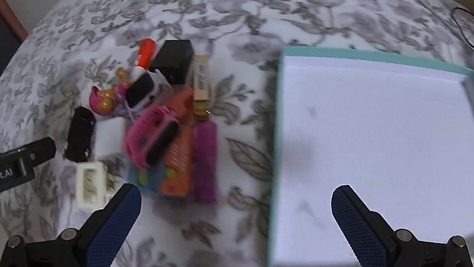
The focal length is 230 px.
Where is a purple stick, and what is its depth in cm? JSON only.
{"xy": [205, 161], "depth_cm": 21.2}
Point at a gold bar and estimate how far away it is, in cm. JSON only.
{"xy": [201, 86], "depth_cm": 24.0}
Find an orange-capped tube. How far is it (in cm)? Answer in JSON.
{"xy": [146, 49], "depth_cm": 28.8}
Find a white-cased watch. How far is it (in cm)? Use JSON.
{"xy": [143, 92], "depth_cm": 21.7}
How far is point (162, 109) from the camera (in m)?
0.211
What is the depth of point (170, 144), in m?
0.193
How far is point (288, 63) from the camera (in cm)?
25.0
